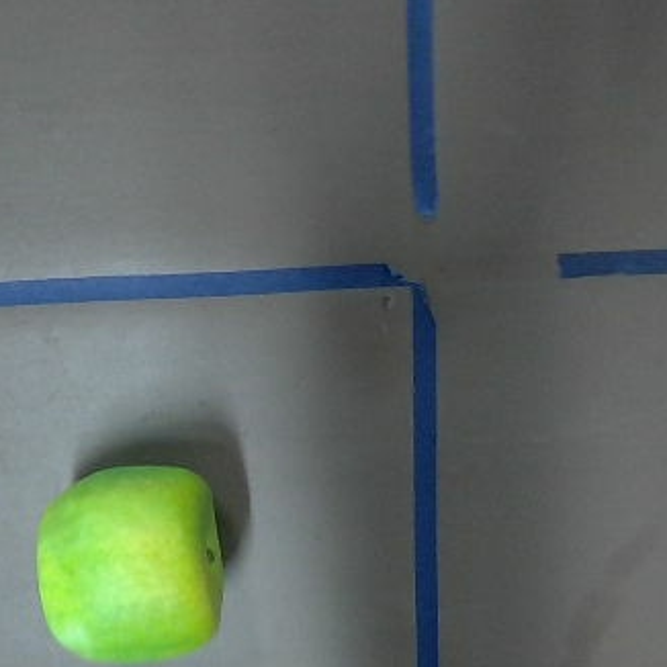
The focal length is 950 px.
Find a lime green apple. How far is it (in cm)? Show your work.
Pixel: (127, 555)
Edges: (129, 467), (129, 661)
Span in the image = 661 − 467 = 194 px
Real span ≈ 7.5 cm
Distance from the camera = focal length × real span / span in the image = 950 × 7.5 / 194 = 36.7 cm
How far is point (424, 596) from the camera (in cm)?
42.8
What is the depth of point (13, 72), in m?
0.37
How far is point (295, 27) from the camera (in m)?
0.37
